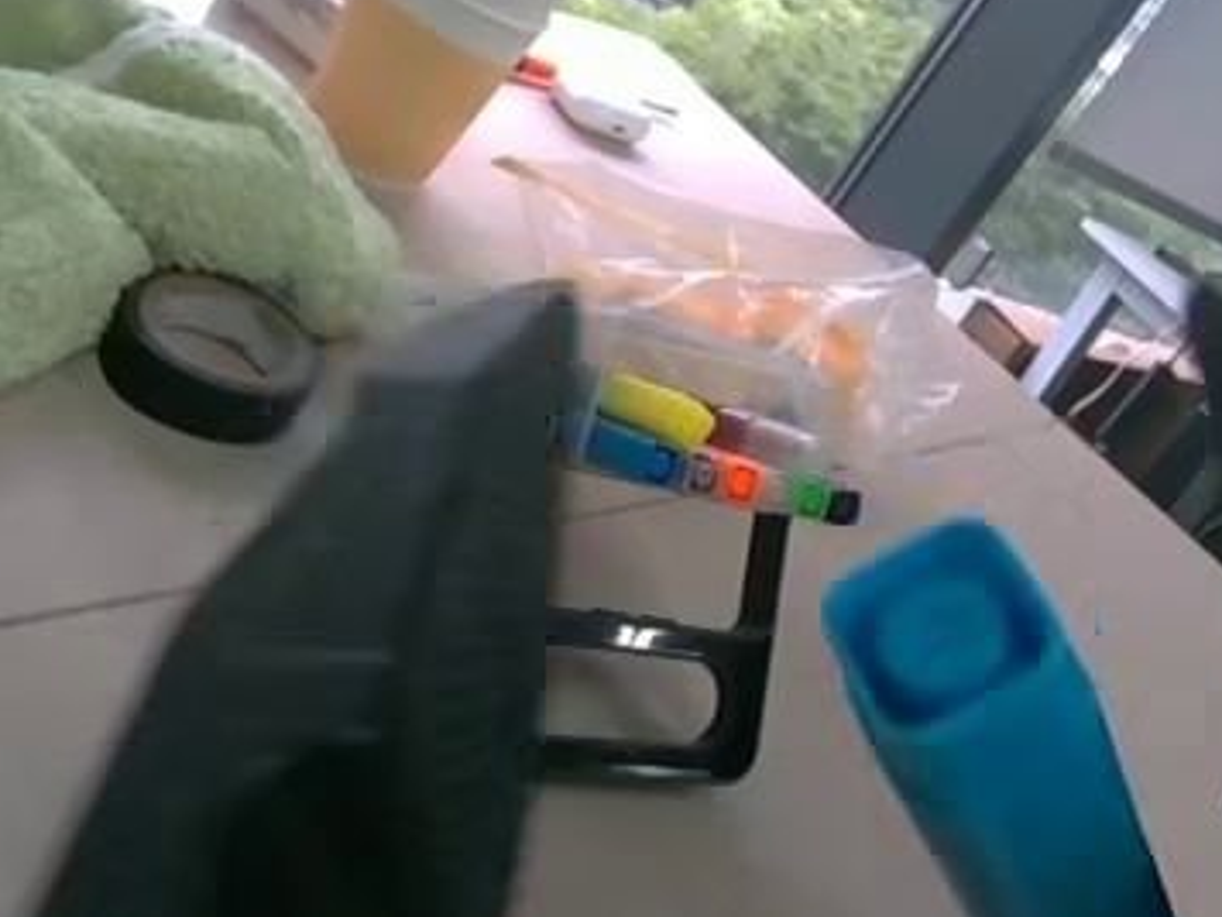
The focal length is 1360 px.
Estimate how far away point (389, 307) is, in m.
0.380
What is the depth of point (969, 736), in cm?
10.8
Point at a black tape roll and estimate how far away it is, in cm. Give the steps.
Pixel: (204, 355)
Opposite edges: (119, 313), (303, 405)
Size in pixels = √((303 − 119)² + (405 − 313)²) = 206 px
True size ≈ 4.8 cm
Distance from the camera = focal length × true size / size in pixels = 1360 × 4.8 / 206 = 31.7 cm
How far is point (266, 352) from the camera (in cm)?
34.5
